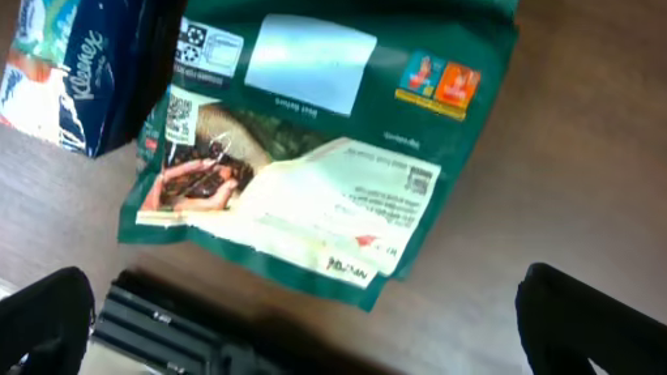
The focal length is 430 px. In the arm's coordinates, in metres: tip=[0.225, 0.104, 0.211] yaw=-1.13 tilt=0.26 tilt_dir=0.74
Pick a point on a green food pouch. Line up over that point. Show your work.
Green food pouch: at (317, 120)
Going straight down, the gripper lands at: (333, 149)
Error right in the image ≈ -0.008 m
Error up in the image ≈ 0.015 m
Image right, in the arm's axes = (cos(yaw), sin(yaw)) = (cos(-1.13), sin(-1.13)) = (0.427, -0.904)
Image up, in the arm's axes = (-sin(yaw), cos(yaw)) = (0.904, 0.427)
Move = error right × image right + error up × image up = -0.008 × (0.427, -0.904) + 0.015 × (0.904, 0.427) = (0.010, 0.014) m
Goal = tip + move = (0.225, 0.104) + (0.010, 0.014) = (0.235, 0.118) m
Length of the move = √(0.010² + 0.014²) = 0.017 m
Lined up before the move (within 0.02 m)? 0.017 < 0.02, so yes
